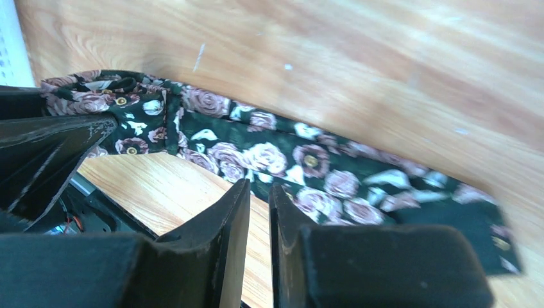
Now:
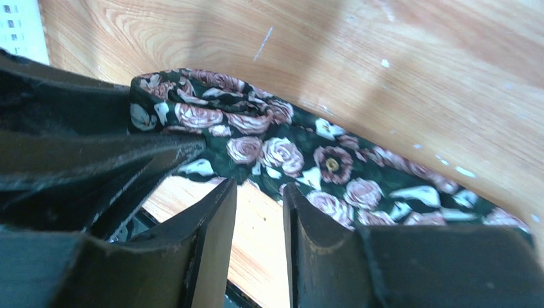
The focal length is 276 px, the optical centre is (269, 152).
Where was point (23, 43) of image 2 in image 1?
[9, 68]
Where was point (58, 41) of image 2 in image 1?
[41, 64]
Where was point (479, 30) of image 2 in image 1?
[348, 37]
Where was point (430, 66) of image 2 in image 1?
[320, 67]
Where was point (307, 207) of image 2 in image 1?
on the gripper
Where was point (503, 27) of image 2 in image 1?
[363, 35]
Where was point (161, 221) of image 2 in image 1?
[138, 219]
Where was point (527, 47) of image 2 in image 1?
[381, 49]
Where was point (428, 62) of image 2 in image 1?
[319, 64]
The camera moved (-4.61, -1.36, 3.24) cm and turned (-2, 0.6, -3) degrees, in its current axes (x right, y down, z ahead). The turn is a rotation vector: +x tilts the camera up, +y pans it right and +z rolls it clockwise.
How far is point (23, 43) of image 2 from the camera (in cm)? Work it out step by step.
Match in image 1: (9, 68)
Lens distortion: small
Without the rotation = (9, 68) rotated by (2, -0.6, 3) degrees = (5, 43)
Shift in x = 5 - 23 = -18 px
Pixels from centre = 5 - 269 = -264 px
Depth = (focal length * move right - pixels from centre * move ahead) / shift = (276 * (-4.61) - (-264) * 3.24) / (-18) = (-1272.36 - (-855.36)) / (-18) = -417 / (-18) = 23.2 cm
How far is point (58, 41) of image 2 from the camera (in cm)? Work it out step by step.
Match in image 1: (41, 64)
Lens distortion: small
Without the rotation = (41, 64) rotated by (2, -0.6, 3) degrees = (38, 40)
Shift in x = 38 - 58 = -20 px
Pixels from centre = 38 - 269 = -231 px
Depth = (focal length * move right - pixels from centre * move ahead) / shift = (276 * (-4.61) - (-231) * 3.24) / (-20) = (-1272.36 - (-748.44)) / (-20) = -523.92 / (-20) = 26.2 cm
